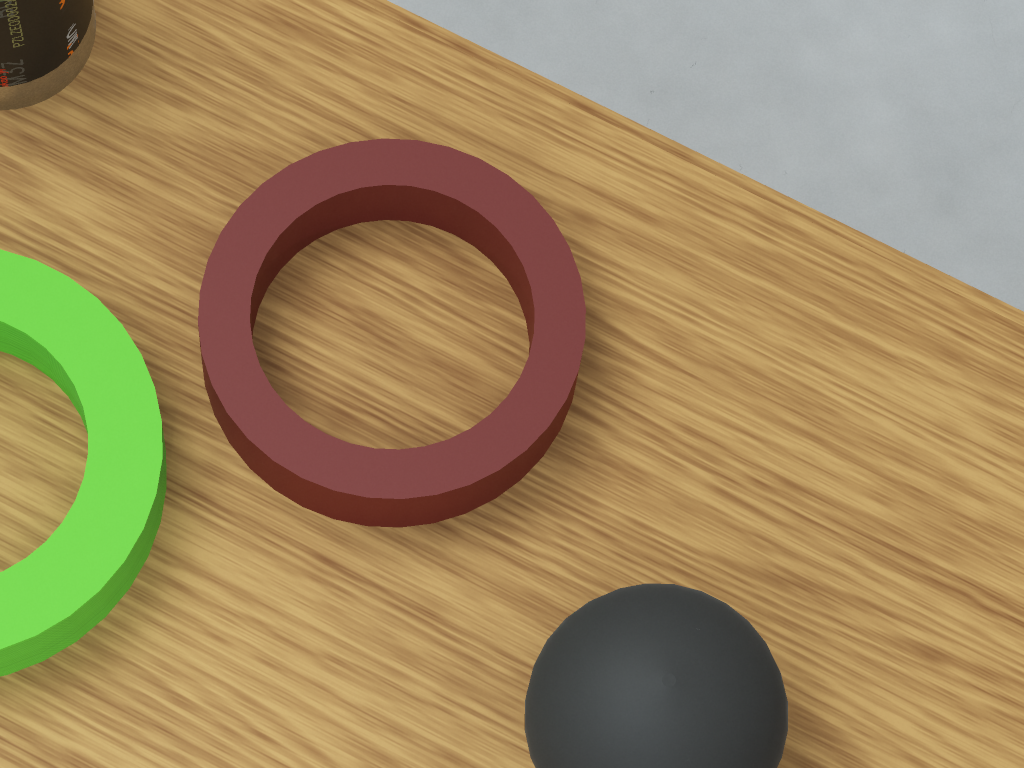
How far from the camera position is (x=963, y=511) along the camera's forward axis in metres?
0.890

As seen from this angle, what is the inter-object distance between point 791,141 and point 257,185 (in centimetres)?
40.9

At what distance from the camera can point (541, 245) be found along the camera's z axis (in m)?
0.885

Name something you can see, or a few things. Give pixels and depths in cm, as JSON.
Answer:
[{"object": "ball", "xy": [656, 686], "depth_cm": 79.9}]

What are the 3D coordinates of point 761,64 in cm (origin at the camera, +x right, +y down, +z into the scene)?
(9.8, -12.5, 128.9)

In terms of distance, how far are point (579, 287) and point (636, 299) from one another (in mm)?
31

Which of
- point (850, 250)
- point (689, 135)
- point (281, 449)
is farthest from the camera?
point (689, 135)

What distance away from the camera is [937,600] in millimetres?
881

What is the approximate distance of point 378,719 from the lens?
86.1cm

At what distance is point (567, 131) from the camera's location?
3.030 feet

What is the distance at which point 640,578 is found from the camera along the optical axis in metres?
0.878

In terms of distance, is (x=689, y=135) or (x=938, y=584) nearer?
(x=938, y=584)

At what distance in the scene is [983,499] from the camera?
89.2 cm

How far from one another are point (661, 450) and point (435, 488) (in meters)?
0.069

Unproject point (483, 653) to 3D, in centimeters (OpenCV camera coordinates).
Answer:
(-0.8, 7.1, 86.9)

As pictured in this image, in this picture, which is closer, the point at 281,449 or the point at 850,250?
the point at 281,449

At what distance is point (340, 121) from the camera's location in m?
0.921

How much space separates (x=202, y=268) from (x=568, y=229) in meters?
0.102
